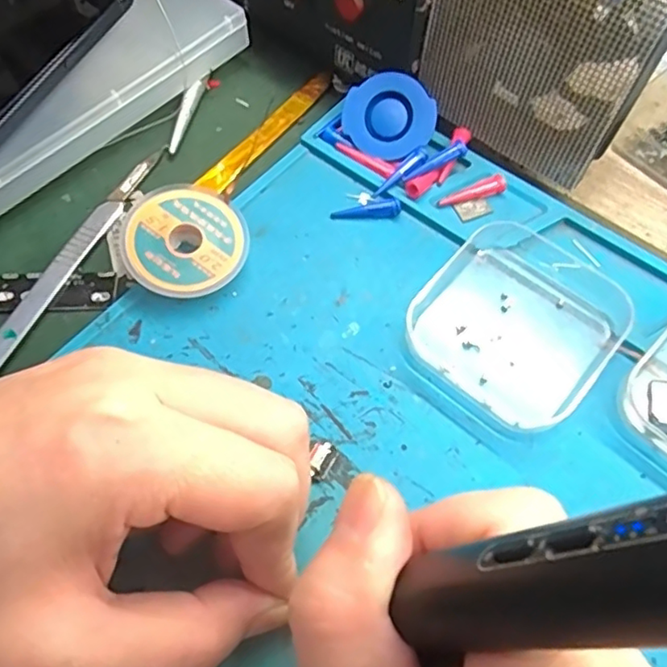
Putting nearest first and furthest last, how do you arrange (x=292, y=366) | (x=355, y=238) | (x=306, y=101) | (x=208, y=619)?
(x=208, y=619), (x=292, y=366), (x=355, y=238), (x=306, y=101)

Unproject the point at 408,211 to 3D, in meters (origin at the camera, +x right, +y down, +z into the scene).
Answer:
(0.030, -0.049, 0.244)

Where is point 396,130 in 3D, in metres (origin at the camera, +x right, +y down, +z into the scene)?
(0.026, -0.084, 0.252)

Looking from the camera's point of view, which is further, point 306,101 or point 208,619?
point 306,101

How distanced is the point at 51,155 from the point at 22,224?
3.1cm

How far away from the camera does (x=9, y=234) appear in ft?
0.801

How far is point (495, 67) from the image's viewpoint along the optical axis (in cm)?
24.0

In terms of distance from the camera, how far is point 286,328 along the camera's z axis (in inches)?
8.77

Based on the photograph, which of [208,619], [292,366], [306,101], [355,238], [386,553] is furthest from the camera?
[306,101]

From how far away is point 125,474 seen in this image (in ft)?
0.422

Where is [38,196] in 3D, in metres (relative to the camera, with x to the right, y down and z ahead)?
(-0.121, -0.056, 0.249)

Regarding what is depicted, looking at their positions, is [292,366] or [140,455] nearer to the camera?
[140,455]

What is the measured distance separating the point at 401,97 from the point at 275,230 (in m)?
0.076

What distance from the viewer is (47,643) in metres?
0.130

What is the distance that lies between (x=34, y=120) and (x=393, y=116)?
0.144 metres

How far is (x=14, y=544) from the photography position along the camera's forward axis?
0.409 feet

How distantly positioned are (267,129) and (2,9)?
9.30 inches

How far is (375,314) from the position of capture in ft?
0.738

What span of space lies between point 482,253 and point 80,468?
0.161m

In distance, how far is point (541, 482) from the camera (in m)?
0.198

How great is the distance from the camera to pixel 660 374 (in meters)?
0.208
